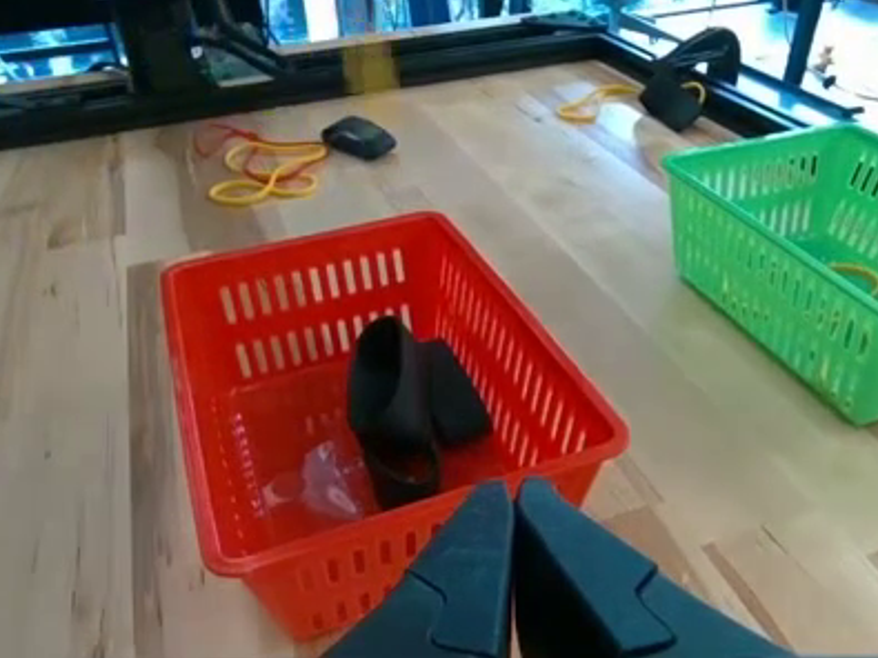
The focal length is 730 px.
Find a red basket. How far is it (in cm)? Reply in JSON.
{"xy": [270, 305], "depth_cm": 28.9}
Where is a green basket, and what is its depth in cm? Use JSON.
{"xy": [799, 201], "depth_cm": 36.6}
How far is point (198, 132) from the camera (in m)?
0.543
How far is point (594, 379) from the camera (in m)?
0.302
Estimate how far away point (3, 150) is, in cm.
53.0
